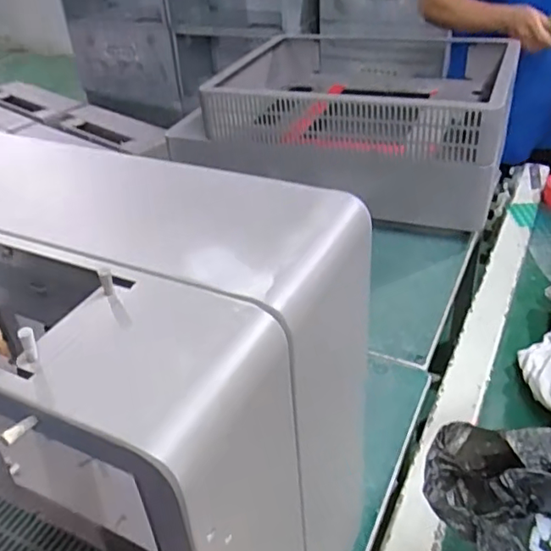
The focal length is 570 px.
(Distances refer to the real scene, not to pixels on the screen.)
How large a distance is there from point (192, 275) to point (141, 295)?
27 mm

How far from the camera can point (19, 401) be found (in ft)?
0.74

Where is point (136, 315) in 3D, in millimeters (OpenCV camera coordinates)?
(-64, 19, 266)

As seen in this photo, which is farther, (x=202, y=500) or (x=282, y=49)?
(x=282, y=49)

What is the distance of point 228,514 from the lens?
0.832ft

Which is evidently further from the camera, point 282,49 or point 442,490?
point 282,49

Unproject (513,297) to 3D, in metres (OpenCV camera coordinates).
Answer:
(0.329, 0.031, 0.794)

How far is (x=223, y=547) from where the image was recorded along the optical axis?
0.842 feet

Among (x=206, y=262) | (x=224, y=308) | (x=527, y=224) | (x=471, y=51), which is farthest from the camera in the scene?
(x=471, y=51)

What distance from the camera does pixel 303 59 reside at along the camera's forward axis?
117.7 centimetres

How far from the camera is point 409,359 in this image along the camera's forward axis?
0.73m

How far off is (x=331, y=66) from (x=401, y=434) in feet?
5.70

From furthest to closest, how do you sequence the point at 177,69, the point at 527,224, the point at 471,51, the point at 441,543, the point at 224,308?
the point at 177,69 → the point at 471,51 → the point at 527,224 → the point at 441,543 → the point at 224,308

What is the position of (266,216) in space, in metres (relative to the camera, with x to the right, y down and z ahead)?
(-0.005, -0.033, 0.323)

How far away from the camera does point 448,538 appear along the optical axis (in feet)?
1.78

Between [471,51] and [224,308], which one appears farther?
[471,51]

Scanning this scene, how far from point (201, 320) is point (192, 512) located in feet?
0.26

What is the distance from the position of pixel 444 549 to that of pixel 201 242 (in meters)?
0.40

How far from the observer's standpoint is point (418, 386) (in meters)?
0.70

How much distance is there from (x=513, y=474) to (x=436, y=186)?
20.94 inches

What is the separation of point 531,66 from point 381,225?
1.493 ft

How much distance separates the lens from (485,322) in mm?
752

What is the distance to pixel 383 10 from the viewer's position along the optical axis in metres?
1.99
